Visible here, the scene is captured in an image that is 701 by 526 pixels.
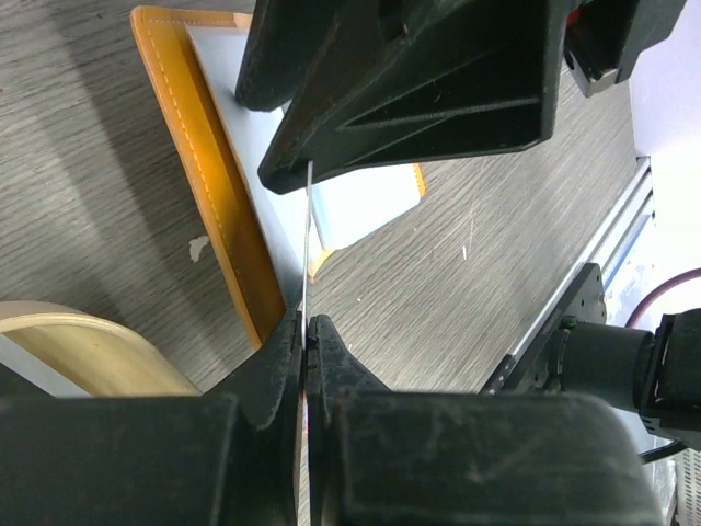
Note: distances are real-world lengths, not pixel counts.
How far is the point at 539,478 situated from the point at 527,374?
357mm

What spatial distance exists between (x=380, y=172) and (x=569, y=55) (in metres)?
0.105

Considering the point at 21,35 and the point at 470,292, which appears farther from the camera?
the point at 470,292

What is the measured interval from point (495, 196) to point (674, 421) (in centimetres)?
18.3

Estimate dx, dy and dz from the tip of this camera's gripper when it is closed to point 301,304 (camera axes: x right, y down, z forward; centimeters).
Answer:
(-0.1, -0.6, 0.1)

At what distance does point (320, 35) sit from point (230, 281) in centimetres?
7.4

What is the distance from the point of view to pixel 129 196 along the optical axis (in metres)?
0.153

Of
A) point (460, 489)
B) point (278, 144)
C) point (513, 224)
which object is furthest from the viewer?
point (513, 224)

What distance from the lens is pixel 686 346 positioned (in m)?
0.327

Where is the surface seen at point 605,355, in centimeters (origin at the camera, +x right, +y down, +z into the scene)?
(18.8, 6.9, 36.5)

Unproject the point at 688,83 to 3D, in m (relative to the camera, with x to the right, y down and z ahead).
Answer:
(0.343, -0.183, 0.510)

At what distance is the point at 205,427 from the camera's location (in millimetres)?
32

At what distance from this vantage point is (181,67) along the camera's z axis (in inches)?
4.88

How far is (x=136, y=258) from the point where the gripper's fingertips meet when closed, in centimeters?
6.2

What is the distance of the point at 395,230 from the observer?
0.838 ft

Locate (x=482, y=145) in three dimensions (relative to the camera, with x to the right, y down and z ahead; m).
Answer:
(0.035, -0.032, 0.131)

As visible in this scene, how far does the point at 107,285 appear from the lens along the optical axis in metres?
0.150

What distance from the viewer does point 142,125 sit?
0.509 feet

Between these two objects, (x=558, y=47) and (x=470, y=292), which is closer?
(x=558, y=47)

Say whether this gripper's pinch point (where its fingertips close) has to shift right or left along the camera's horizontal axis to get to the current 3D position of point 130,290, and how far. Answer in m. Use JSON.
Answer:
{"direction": "left", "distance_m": 0.060}

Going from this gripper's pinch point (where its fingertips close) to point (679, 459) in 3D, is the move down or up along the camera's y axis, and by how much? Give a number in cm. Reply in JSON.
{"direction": "down", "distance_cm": 28.1}

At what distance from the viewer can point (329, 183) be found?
0.194 m

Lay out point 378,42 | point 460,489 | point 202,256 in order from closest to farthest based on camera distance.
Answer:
point 460,489 < point 378,42 < point 202,256

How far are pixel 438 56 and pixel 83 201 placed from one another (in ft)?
0.370

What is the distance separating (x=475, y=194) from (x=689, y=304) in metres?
0.490

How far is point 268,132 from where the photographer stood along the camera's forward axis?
156 mm

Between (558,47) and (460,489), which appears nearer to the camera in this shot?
(460,489)
